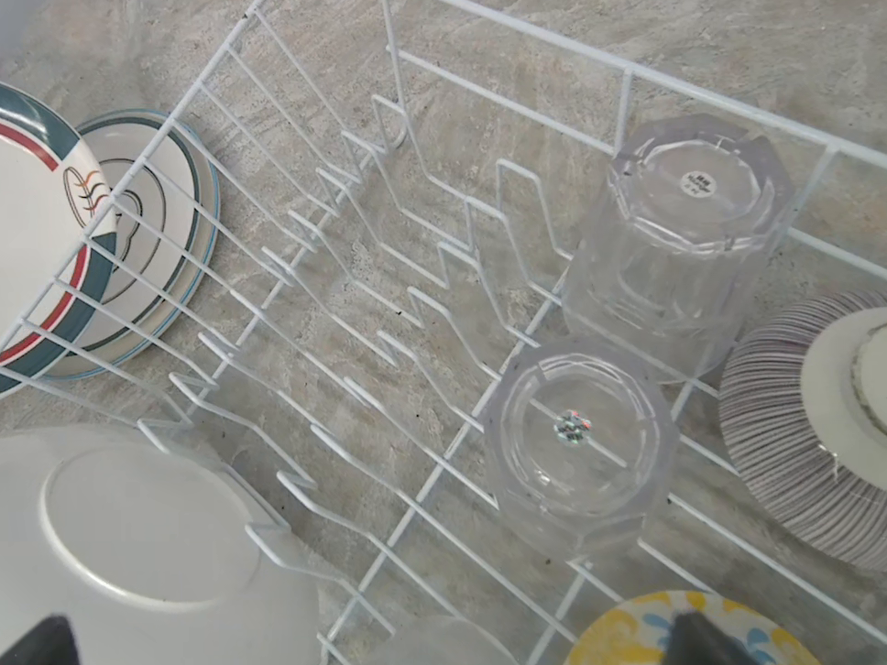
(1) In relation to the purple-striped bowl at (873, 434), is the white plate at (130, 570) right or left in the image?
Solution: left
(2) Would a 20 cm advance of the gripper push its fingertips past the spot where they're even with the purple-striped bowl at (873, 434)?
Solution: yes
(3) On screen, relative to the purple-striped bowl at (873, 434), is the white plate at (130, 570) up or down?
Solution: down
